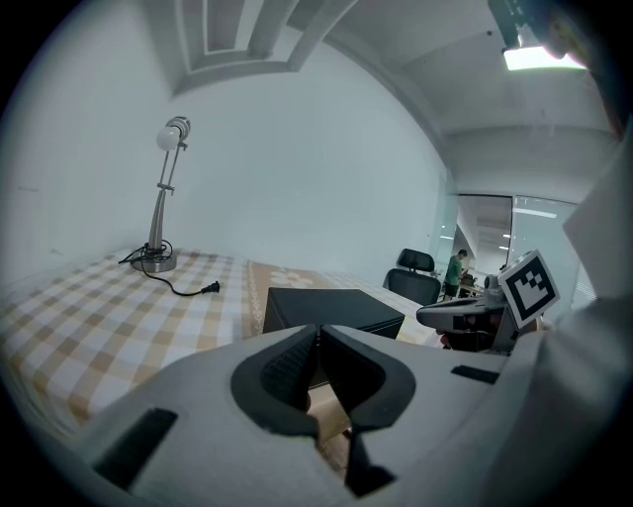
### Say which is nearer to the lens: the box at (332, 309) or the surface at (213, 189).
the box at (332, 309)

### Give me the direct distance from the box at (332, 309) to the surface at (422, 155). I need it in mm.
approximately 1840 millimeters

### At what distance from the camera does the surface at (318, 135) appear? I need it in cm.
approximately 69.0 centimeters

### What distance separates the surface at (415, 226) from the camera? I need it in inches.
approximately 51.0 inches

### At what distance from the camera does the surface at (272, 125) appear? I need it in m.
approximately 0.573 meters

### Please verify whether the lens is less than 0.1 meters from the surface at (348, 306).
no

